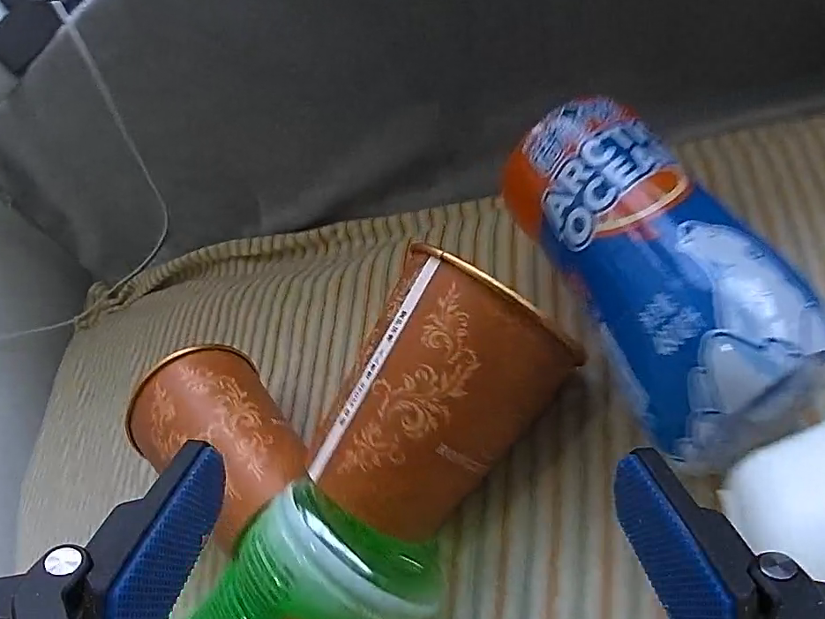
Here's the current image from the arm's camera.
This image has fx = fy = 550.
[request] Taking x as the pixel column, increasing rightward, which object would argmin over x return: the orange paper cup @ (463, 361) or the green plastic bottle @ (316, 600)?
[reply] the green plastic bottle
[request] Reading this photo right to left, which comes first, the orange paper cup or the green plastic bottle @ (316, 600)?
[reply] the orange paper cup
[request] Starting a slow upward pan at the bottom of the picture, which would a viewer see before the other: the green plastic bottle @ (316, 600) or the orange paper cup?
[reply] the green plastic bottle
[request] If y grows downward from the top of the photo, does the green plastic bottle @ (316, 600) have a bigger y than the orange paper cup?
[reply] yes
